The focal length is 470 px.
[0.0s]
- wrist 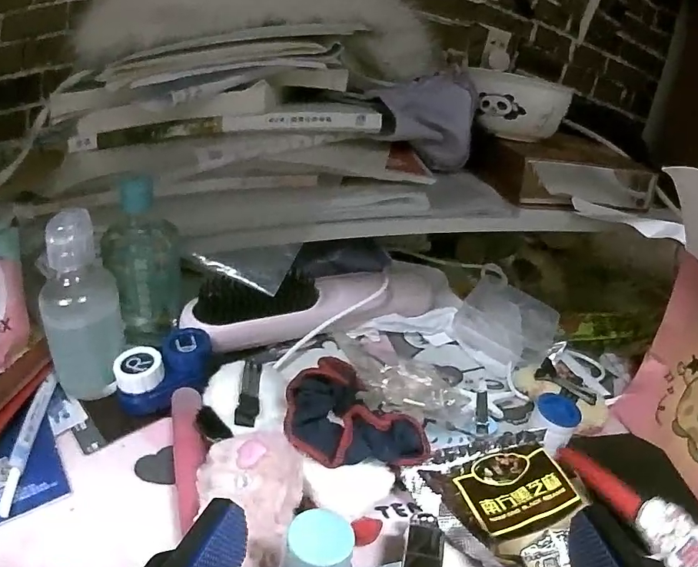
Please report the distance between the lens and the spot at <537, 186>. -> About 15.3 inches
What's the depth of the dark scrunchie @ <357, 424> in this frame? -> About 8.0 inches
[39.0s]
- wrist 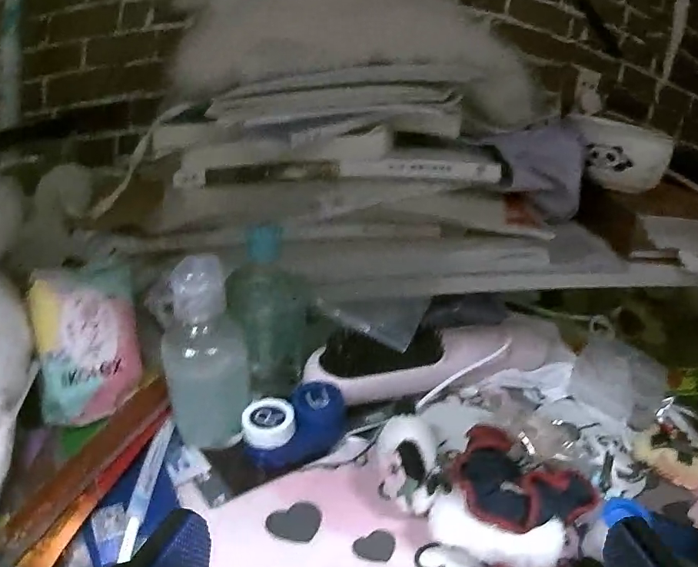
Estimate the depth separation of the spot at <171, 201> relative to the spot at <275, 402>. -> About 4.1 inches
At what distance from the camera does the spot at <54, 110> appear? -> About 21.6 inches
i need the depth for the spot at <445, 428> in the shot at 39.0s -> About 11.4 inches
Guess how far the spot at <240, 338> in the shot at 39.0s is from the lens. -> About 9.9 inches
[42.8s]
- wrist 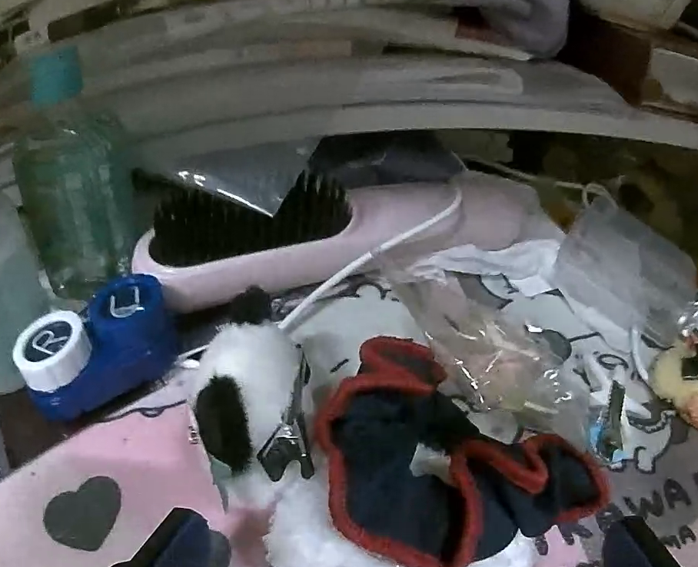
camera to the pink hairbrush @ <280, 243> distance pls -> About 7.5 inches
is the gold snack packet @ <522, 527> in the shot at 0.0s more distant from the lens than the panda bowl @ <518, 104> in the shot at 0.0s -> No
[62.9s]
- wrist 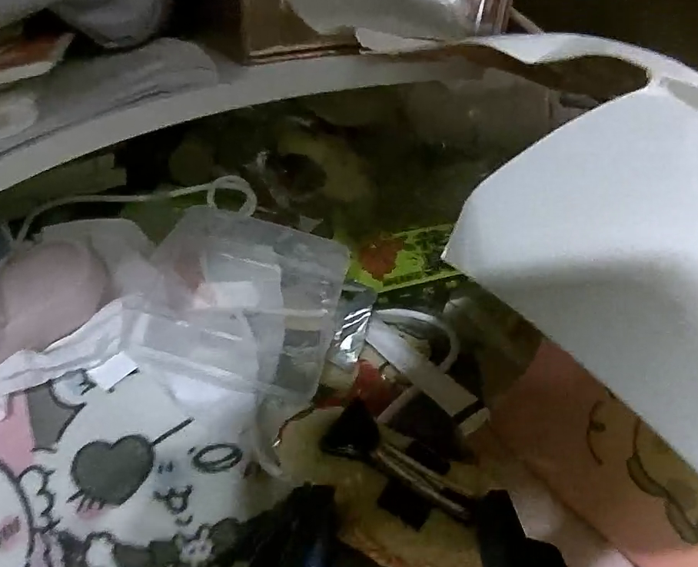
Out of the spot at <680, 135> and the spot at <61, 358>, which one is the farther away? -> The spot at <61, 358>
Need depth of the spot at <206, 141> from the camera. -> About 10.6 inches
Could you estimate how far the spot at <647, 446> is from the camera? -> About 4.8 inches
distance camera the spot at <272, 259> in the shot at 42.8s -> About 7.5 inches
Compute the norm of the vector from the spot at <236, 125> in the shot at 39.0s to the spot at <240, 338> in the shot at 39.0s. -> About 7.3 inches
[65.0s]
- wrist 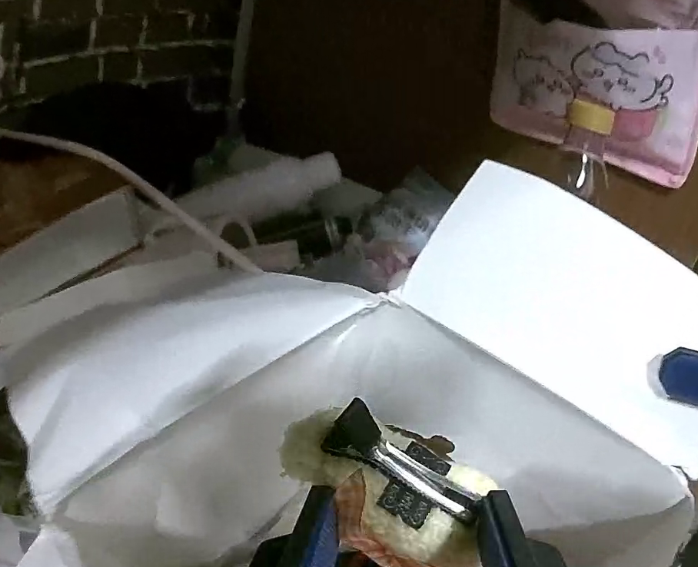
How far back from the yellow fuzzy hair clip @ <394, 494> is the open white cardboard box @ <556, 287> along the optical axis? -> About 2.2 inches
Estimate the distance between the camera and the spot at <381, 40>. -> About 18.6 inches
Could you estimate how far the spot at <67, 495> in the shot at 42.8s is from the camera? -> About 4.9 inches
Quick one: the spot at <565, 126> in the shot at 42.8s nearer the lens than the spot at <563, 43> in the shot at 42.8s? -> Yes
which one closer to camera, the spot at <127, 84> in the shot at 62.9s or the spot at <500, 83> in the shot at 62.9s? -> The spot at <127, 84> in the shot at 62.9s
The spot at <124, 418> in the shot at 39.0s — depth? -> About 9.8 inches
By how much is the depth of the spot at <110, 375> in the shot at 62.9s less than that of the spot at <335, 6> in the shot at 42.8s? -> 2.4 inches
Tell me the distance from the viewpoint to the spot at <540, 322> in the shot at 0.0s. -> About 14.1 inches
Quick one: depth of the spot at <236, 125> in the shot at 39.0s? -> About 13.8 inches
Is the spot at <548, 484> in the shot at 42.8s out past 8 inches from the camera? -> No
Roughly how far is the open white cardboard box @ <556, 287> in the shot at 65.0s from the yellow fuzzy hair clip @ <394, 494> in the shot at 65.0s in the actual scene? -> About 3.9 inches
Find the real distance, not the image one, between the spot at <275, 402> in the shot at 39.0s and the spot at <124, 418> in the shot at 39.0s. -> About 3.7 inches
